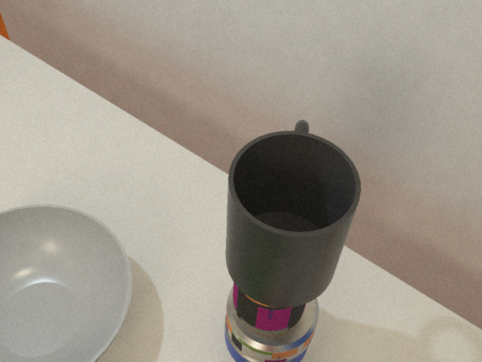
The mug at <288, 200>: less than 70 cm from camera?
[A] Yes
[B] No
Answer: [A] Yes
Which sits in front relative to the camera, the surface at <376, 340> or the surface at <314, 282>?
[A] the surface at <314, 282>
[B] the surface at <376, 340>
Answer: [A] the surface at <314, 282>
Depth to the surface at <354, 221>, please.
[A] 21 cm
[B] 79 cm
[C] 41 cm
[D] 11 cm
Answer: [B] 79 cm
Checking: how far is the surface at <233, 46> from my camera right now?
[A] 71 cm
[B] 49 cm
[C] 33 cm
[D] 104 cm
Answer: [A] 71 cm
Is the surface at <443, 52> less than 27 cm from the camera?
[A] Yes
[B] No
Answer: [B] No
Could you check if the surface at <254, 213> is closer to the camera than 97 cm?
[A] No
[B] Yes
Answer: [B] Yes
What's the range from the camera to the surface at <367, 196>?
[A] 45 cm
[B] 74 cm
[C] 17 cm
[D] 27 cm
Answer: [B] 74 cm
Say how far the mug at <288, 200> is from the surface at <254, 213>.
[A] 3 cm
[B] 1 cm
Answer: [A] 3 cm
